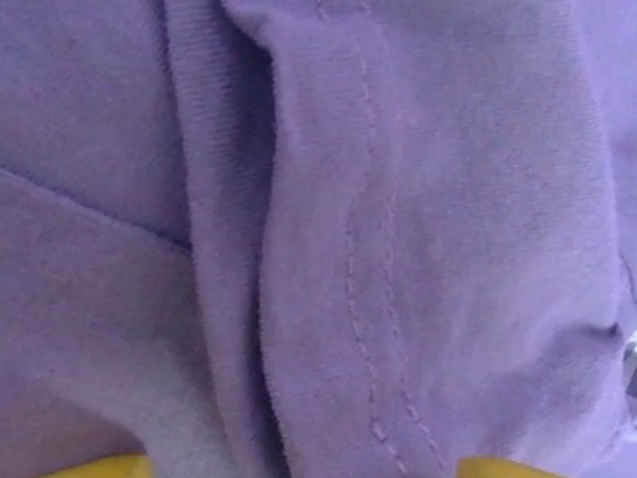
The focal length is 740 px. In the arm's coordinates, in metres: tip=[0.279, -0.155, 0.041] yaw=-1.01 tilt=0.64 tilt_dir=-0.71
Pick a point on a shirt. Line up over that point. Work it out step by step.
Shirt: at (351, 330)
Spot straight below the gripper: (302, 446)
Offset right in the picture ≈ 0.010 m
Offset up in the picture ≈ 0.012 m
Picture right, in the arm's axes = (cos(yaw), sin(yaw)) = (cos(-1.01), sin(-1.01)) = (0.532, -0.847)
Picture up, in the arm's axes = (-sin(yaw), cos(yaw)) = (0.847, 0.532)
Move = offset right × picture right + offset up × picture up = 0.010 × (0.532, -0.847) + 0.012 × (0.847, 0.532) = (0.015, -0.002) m
New position = tip + move = (0.279, -0.155) + (0.015, -0.002) = (0.294, -0.157) m
Length of the move = √(0.015² + (-0.002)²) = 0.015 m
Lined up before moving (within 0.02 m)? 0.015 < 0.02, so yes
